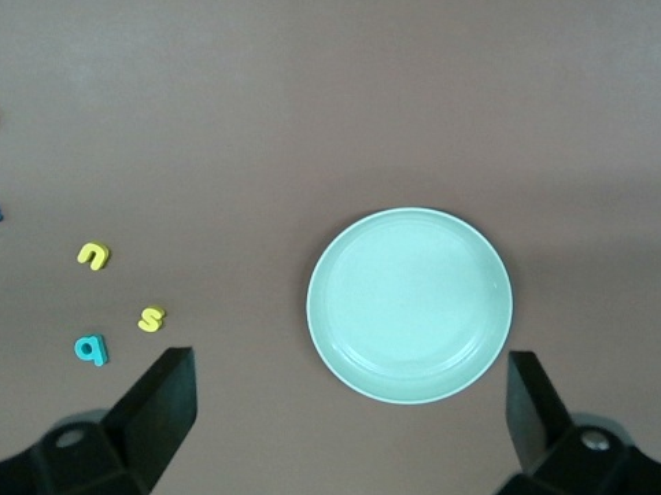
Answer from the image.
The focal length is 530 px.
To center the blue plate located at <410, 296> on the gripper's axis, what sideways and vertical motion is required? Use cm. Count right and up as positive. 3.4, -11.0
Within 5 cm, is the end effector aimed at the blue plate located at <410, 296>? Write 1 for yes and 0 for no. 0
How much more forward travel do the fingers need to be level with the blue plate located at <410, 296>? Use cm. 35.8
